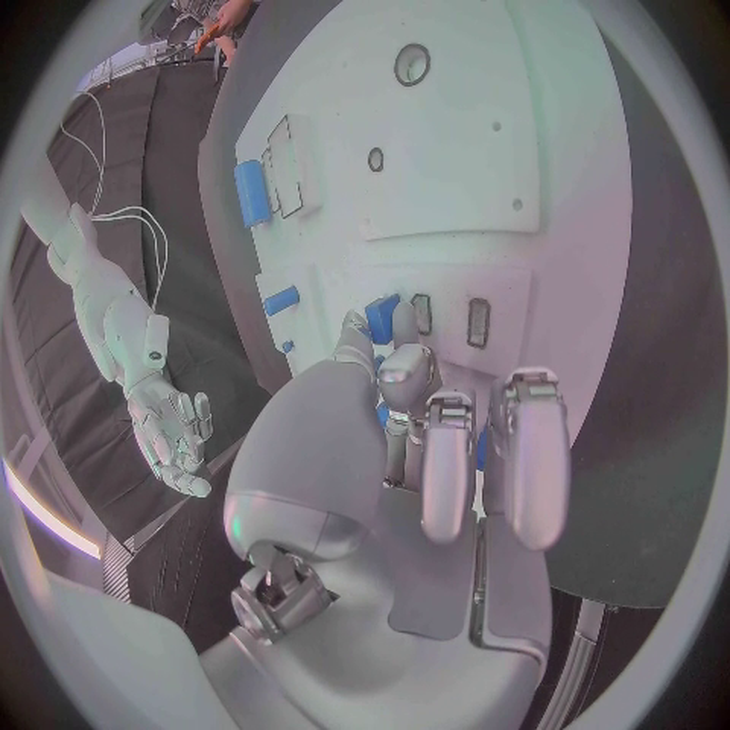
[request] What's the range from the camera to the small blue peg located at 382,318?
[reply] about 4.7 inches
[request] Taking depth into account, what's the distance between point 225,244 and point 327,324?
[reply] about 15.6 inches
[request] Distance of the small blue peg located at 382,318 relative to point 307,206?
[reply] about 4.1 inches
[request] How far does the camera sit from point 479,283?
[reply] about 3.8 inches
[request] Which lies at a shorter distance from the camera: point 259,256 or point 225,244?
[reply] point 259,256
